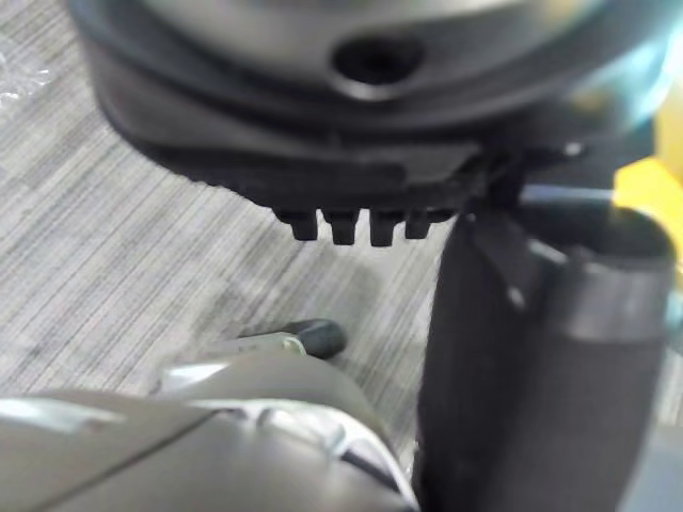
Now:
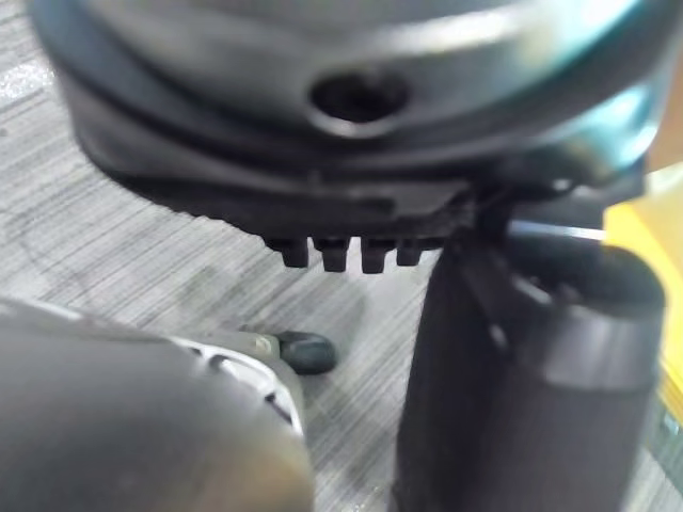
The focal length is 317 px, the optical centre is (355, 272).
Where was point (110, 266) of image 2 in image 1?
[97, 328]
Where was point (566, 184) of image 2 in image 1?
moved
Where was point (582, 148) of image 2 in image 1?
moved
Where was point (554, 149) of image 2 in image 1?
moved
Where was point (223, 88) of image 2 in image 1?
moved
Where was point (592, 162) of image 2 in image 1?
moved
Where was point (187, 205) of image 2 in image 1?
on the gripper
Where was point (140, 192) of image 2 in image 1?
on the gripper
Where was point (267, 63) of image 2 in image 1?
moved
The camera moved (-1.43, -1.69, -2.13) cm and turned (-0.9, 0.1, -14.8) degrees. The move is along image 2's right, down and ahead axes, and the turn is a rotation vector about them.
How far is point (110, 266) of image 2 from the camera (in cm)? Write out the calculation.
Same point in image 1: (97, 328)
Lens distortion: small
With the camera's turn undone = (97, 328) rotated by (0.9, -0.1, 14.8) degrees = (91, 255)
Disparity in x = 91 - 110 = -19 px
Pixels from centre = 91 - 355 = -264 px
Depth = (focal length × move right - pixels from centre × move ahead) / disparity = (317 × (-1.43) - (-264) × (-2.13)) / (-19) = (-453.31 - 562.32) / (-19) = -1015.63 / (-19) = 53.5 cm
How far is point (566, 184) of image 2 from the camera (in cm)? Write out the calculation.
Same point in image 1: it moved, so can't triangulate
Depth by eye ≈ 5.0 cm
